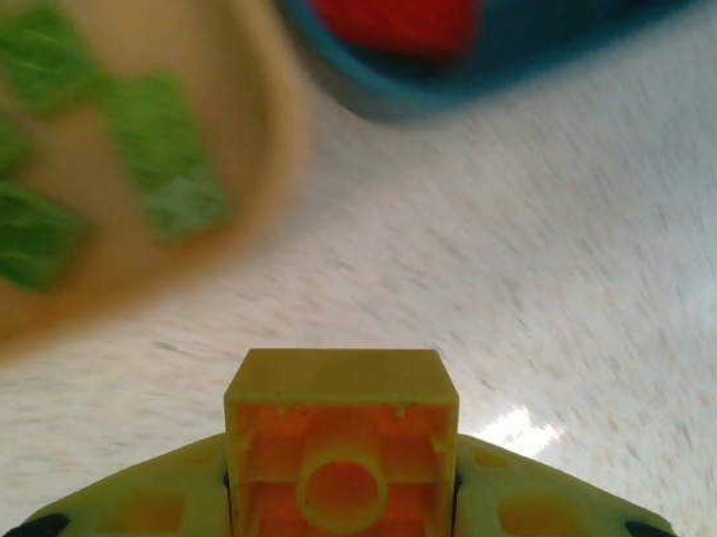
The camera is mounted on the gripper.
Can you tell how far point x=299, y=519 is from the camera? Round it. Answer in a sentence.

The estimated depth of point x=299, y=519 from the camera is 0.07 metres.

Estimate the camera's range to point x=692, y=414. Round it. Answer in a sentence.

Along the camera's viewing axis, point x=692, y=414 is 0.23 metres out.

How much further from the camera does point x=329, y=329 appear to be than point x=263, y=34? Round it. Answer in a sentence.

From the viewpoint, point x=329, y=329 is farther than point x=263, y=34 by approximately 0.07 metres.

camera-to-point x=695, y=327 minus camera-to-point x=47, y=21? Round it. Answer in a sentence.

Behind point x=47, y=21, at a greater camera distance, sits point x=695, y=327, by 0.06 metres.

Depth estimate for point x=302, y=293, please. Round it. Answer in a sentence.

The image puts point x=302, y=293 at a depth of 0.21 metres.

